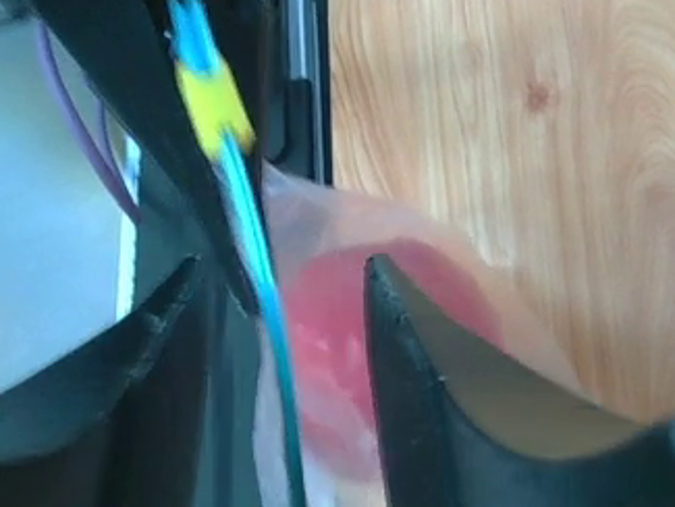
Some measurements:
**Question:** Farther one, the surface at (x=659, y=231) or the surface at (x=146, y=169)?
**Answer:** The surface at (x=146, y=169)

**Question:** The surface at (x=69, y=252) further away than the surface at (x=443, y=451)?
**Answer:** Yes

**Question:** Looking at this photo, what's the depth of the surface at (x=464, y=362), in centimetres?
**Answer:** About 9.7 cm

**Question:** Under 7 cm from the camera, the surface at (x=169, y=321)?
**Answer:** No

**Question:** Tell me how far into the scene the surface at (x=204, y=32) sits, measured from the camera. (Unit: centimetres)
**Answer:** About 14.1 cm

**Question:** Distance from the surface at (x=443, y=451) to the surface at (x=146, y=169), in centimetres?
**Answer:** About 44.3 cm

